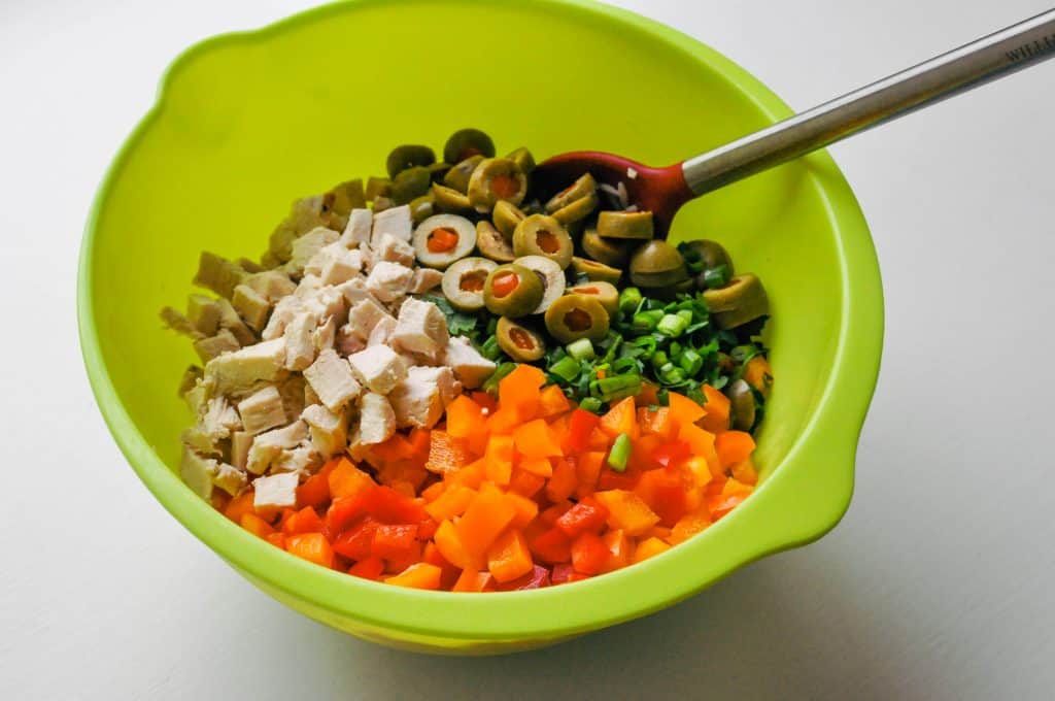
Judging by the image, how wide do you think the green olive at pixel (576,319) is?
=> 19mm.
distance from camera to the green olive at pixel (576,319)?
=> 436mm.
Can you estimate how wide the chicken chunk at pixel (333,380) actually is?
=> 16mm.
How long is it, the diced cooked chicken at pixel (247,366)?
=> 25mm.
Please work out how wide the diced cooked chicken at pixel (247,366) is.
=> 11mm.
